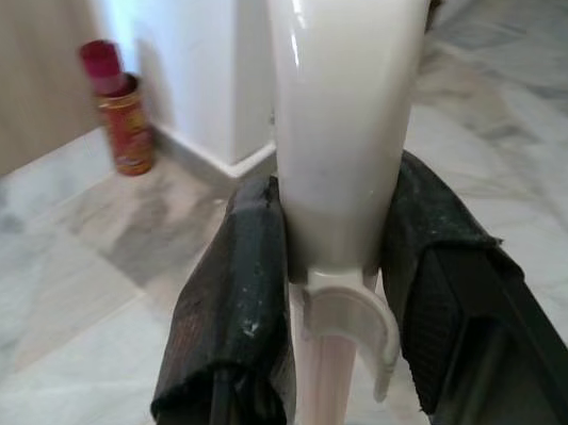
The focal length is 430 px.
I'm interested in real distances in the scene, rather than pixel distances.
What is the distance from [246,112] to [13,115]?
1.769ft

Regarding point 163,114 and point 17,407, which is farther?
point 163,114

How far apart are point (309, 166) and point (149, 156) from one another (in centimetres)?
106.7

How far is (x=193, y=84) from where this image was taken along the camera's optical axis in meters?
0.89

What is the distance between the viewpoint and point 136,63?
98.1cm

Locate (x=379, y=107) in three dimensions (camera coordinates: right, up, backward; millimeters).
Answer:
(14, 16, -63)

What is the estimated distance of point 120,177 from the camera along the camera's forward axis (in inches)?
42.42

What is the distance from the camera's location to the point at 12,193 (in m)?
1.01

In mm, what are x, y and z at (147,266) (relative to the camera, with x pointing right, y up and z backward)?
(-289, -115, -921)

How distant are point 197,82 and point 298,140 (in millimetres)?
862

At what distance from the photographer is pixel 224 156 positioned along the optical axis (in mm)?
973

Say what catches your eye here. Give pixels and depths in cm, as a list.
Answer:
- white handle (346, 112): 6.3 cm

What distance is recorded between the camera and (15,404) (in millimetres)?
791

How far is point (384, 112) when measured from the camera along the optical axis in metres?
0.06

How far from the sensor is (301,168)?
7.0 cm

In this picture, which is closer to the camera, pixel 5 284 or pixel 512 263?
pixel 512 263

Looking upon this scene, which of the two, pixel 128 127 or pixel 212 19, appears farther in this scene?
pixel 128 127

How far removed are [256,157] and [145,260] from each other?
1.116ft
